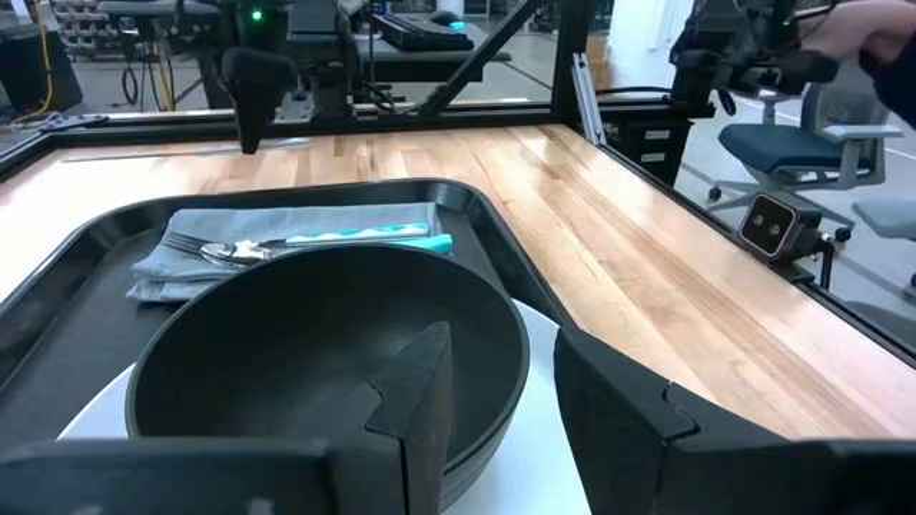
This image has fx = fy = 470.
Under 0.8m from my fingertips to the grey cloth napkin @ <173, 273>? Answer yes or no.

Yes

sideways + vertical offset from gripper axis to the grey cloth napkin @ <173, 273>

0.226m to the left, 0.070m down

